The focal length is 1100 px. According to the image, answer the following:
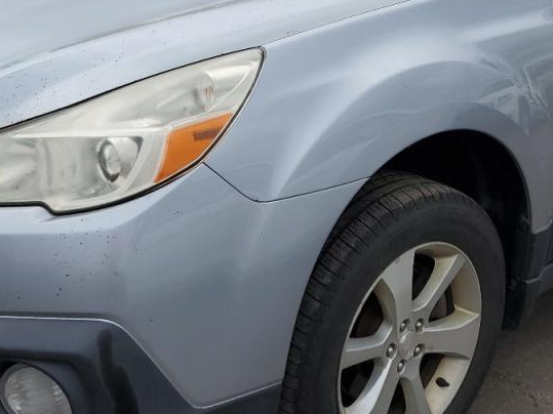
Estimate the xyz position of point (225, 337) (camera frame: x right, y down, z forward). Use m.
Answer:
(-0.10, 0.25, 2.17)

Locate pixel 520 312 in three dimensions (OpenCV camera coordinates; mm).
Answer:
(660, 283, 2965)

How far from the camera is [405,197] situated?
8.06ft

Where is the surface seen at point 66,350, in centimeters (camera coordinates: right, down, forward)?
(-39, 26, 205)

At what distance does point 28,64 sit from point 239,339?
703 millimetres

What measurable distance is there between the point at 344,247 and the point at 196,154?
42 cm

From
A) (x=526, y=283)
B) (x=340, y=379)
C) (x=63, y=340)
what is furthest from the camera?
(x=526, y=283)

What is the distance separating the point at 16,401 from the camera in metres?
2.20

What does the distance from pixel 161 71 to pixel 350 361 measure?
0.78m

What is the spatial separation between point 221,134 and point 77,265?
370 mm

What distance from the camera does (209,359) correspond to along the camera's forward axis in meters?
2.17

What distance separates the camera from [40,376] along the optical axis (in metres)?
2.18

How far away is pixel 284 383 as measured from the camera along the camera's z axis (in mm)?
2343

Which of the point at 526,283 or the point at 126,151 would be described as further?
the point at 526,283

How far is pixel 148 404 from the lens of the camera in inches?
84.2

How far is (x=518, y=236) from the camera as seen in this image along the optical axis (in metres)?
2.89

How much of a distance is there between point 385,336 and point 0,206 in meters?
0.93

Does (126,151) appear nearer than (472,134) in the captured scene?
Yes

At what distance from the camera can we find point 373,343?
2.51 m

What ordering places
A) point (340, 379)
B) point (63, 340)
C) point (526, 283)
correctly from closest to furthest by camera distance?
point (63, 340)
point (340, 379)
point (526, 283)

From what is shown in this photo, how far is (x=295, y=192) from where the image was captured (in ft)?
7.21

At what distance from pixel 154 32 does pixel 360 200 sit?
0.58 meters
